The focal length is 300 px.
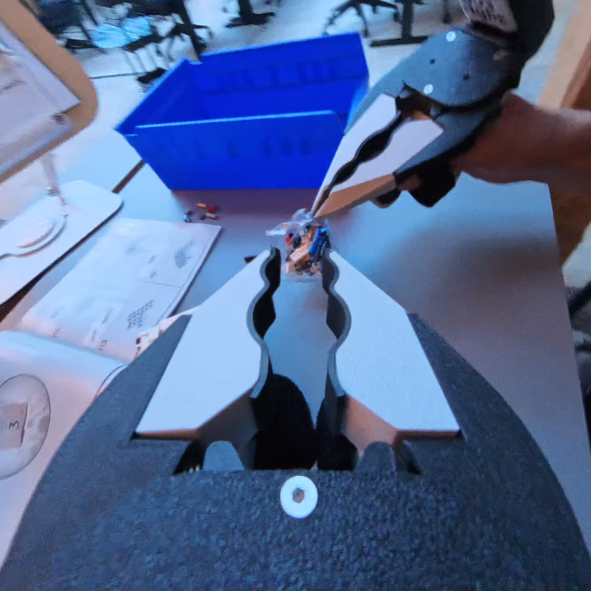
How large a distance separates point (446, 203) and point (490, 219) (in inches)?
1.88

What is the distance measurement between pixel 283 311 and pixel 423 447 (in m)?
0.244

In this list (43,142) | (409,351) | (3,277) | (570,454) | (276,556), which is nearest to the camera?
(276,556)

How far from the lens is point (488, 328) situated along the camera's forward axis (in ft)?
0.817

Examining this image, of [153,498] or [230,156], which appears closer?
[153,498]

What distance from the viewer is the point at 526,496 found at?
0.053m

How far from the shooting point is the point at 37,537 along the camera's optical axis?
2.00 inches

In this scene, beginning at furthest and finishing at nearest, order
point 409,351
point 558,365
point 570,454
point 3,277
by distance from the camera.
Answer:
point 3,277
point 558,365
point 570,454
point 409,351

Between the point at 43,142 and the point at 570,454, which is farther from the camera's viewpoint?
the point at 43,142

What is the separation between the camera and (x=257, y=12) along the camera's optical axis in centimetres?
340.0

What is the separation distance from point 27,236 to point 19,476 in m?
0.338

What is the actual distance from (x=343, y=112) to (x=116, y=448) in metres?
0.537

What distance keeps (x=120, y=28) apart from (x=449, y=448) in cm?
332.1

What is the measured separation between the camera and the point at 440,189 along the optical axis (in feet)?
0.723

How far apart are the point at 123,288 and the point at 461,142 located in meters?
0.362

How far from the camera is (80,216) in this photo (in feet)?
1.522

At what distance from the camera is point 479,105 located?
182mm

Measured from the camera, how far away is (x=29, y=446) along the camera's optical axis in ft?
0.889

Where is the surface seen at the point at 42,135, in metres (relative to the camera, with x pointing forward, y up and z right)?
(0.342, 0.180, -0.280)

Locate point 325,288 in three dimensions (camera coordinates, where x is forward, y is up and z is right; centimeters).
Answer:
(13.3, 0.4, 1.4)

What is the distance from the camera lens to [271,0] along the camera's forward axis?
355.1 centimetres

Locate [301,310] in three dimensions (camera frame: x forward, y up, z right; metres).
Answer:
(0.297, -0.014, 0.008)
